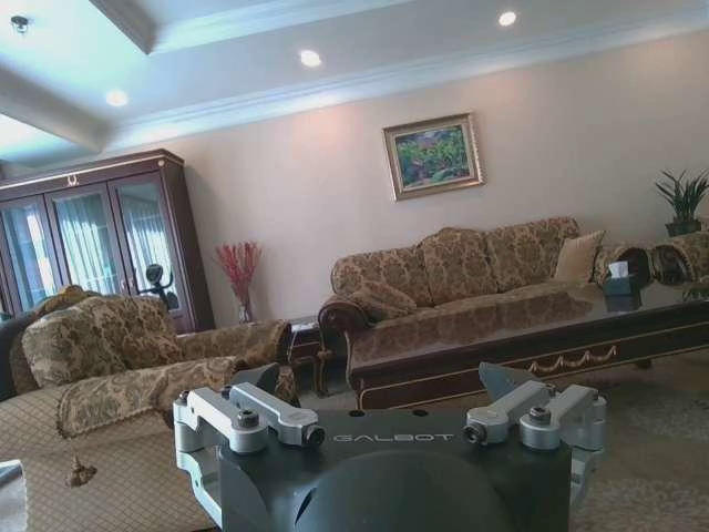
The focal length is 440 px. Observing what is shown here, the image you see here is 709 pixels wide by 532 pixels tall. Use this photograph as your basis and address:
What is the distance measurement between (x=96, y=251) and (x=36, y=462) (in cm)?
232.1

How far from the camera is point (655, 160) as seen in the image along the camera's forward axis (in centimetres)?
378.6

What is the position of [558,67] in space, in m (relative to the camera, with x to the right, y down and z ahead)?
(1.771, -1.799, 3.784)

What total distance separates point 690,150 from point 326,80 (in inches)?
127.43

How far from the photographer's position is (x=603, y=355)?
174.7cm

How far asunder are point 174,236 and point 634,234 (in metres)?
3.898

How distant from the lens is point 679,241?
8.523 ft

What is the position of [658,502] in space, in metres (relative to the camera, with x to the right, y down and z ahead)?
(0.947, 0.720, 1.357)

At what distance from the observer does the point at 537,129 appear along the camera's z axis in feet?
12.473

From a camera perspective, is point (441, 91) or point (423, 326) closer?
point (423, 326)

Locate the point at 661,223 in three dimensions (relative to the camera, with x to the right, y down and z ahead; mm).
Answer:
(2683, -434, 3798)

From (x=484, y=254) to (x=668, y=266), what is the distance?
1.245 metres

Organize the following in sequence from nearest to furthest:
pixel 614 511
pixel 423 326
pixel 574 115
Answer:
pixel 614 511 < pixel 423 326 < pixel 574 115

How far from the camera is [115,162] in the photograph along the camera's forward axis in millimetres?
3409

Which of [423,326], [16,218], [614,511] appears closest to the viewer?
[614,511]

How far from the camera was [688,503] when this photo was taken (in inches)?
52.19

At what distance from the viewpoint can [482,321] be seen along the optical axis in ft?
7.007

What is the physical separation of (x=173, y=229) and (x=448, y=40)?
8.801 ft

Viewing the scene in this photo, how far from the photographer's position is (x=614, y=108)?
3.783m

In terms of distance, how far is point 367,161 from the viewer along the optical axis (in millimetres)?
3833

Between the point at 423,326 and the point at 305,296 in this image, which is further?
the point at 305,296

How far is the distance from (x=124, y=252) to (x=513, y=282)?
311.6 cm
